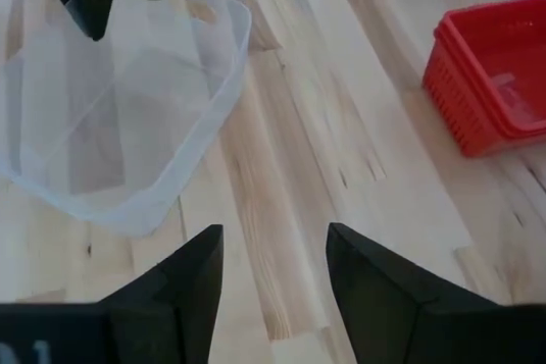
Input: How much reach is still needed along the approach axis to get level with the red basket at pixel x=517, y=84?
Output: Looks like 23.1 centimetres.
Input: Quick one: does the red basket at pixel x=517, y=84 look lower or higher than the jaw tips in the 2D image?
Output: In the 2D image, the red basket at pixel x=517, y=84 appears higher than the jaw tips.
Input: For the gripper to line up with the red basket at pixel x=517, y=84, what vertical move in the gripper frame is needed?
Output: A correction of 3.5 centimetres up.
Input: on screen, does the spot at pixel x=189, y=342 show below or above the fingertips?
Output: In the frame, the spot at pixel x=189, y=342 is below the fingertips.
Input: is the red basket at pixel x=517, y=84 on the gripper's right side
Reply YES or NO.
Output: YES.
